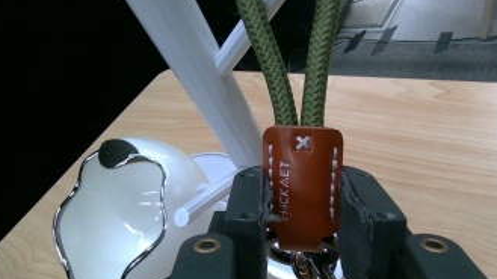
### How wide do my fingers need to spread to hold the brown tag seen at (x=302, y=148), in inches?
0.7 inches

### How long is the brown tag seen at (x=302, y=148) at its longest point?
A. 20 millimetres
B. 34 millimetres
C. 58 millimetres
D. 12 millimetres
B

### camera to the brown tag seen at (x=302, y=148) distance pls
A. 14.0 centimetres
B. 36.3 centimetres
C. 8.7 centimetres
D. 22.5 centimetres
C

